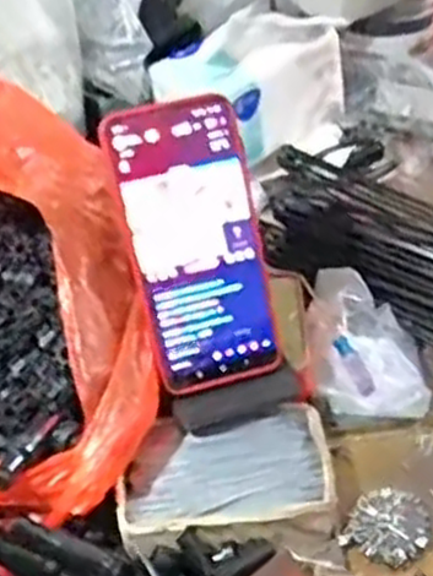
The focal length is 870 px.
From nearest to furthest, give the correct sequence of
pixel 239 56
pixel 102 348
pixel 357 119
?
pixel 102 348 → pixel 239 56 → pixel 357 119

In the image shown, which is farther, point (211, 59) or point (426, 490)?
point (211, 59)

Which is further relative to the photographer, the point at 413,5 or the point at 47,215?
the point at 413,5

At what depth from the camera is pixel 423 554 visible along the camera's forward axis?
48.9 cm

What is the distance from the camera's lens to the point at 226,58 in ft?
2.46

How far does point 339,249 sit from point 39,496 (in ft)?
1.03

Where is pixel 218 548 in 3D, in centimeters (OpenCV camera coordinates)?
(0.1, 15.4, 49.7)

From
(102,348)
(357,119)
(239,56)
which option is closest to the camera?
(102,348)

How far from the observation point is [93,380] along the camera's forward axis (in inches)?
19.28

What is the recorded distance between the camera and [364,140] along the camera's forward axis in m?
0.83

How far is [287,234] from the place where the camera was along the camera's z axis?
2.266ft

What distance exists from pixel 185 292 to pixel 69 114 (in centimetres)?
27.3

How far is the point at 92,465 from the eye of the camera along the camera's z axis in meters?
0.48

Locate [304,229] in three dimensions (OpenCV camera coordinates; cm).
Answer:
(6.9, -4.3, 68.6)

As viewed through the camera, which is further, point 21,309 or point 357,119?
point 357,119

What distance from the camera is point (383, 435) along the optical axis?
57.3 cm

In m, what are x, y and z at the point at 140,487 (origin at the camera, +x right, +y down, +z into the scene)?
(-0.047, 0.122, 0.521)

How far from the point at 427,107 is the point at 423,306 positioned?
0.26 meters

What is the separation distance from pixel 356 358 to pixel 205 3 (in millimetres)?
394

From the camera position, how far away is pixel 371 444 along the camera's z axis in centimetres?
55.9

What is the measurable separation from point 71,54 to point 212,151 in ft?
0.90

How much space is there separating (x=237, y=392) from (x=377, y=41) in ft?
1.50

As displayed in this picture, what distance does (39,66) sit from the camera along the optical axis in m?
0.72
